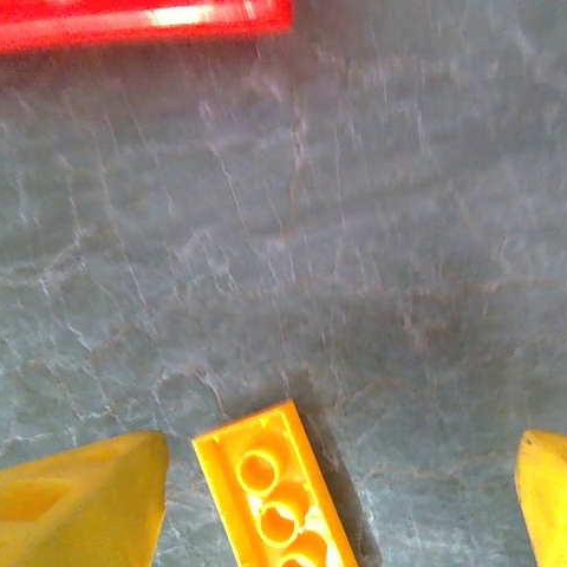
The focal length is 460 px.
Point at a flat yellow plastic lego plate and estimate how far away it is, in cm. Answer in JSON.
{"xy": [278, 490], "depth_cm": 13.8}
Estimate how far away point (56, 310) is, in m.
0.166
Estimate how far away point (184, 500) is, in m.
0.155
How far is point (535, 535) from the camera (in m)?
0.086
